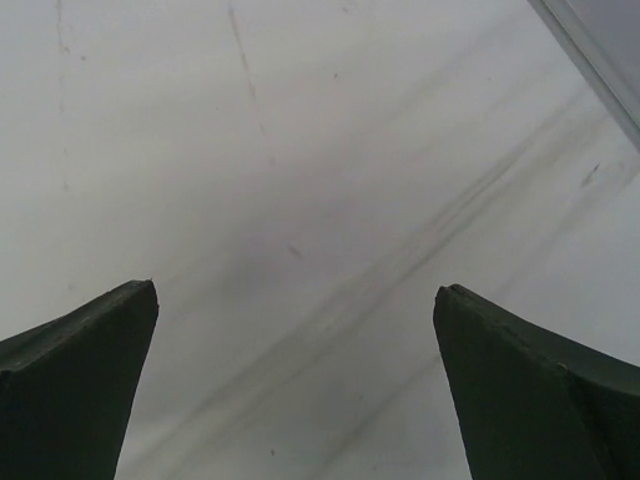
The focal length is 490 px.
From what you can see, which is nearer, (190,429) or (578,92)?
(190,429)

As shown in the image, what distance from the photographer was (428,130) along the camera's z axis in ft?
0.78

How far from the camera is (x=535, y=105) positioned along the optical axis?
0.25m

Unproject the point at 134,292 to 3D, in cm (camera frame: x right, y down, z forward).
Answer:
(-5.0, 1.4, 13.0)

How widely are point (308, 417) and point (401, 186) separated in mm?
106

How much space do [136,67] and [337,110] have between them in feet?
0.34

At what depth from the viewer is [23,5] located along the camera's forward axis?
0.25 metres

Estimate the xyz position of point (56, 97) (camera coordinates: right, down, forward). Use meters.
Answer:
(-0.126, -0.068, 0.229)

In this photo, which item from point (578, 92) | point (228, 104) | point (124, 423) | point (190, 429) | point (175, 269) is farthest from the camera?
point (578, 92)

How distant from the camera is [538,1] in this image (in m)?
0.28

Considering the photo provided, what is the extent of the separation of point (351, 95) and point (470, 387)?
0.537ft

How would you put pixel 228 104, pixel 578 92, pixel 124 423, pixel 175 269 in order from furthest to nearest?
pixel 578 92 → pixel 228 104 → pixel 175 269 → pixel 124 423

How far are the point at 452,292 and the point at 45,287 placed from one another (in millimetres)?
152

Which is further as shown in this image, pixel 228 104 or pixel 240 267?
pixel 228 104

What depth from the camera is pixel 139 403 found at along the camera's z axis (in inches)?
6.76

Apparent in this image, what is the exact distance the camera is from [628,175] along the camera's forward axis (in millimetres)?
233

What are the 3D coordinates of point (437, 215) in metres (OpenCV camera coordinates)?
(0.051, -0.011, 0.215)

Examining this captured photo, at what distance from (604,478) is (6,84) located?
0.27 metres

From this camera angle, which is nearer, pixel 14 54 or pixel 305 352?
pixel 305 352

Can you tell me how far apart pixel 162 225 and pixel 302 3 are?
153 millimetres

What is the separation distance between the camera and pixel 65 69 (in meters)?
0.24

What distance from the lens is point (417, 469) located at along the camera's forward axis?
169 millimetres

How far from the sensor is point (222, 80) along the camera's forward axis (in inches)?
9.48
